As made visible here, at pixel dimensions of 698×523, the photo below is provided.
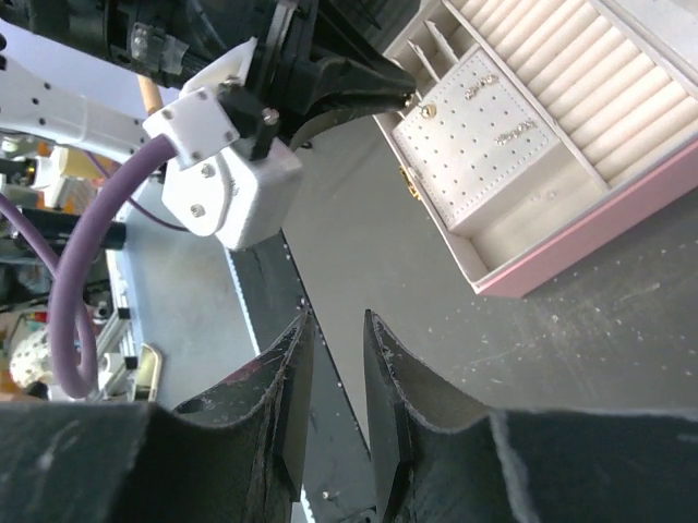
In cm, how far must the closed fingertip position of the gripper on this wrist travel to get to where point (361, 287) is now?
33.7

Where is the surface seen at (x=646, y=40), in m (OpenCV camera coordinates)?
(0.174, -0.131, 0.247)

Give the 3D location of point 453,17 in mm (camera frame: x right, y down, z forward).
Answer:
(87, -206, 353)

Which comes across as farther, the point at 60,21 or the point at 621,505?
the point at 60,21

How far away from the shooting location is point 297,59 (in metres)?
0.17

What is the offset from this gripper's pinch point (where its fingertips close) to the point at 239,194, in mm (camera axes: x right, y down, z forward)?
(-35, -45, 3)

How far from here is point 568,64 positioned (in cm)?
28.4

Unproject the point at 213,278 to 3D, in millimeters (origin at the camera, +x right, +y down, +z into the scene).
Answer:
(-224, 22, 705)

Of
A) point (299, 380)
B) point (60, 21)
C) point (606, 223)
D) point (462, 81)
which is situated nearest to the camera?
point (299, 380)

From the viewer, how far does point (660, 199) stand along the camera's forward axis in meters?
0.28

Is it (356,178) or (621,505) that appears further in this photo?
(356,178)

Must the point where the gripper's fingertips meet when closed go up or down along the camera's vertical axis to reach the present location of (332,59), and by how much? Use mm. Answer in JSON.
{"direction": "up", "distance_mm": 113}

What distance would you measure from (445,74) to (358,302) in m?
0.25

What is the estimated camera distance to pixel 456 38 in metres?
0.36

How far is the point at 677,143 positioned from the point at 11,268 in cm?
373.9

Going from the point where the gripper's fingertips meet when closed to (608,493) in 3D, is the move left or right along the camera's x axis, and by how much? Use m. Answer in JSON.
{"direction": "right", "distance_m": 0.022}

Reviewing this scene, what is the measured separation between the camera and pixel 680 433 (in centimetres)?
3.3

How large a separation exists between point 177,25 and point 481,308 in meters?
0.31

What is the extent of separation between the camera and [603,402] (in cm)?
31.0

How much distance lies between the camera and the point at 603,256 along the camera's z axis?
0.32m

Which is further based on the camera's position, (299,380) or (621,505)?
(299,380)

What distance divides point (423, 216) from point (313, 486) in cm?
33.9

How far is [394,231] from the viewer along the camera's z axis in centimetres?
46.1

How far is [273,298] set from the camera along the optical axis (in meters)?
0.59

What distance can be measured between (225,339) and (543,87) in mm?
548

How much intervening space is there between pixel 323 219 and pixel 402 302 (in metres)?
0.16

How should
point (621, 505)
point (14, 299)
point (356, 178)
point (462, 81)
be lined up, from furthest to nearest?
point (14, 299) > point (356, 178) > point (462, 81) > point (621, 505)
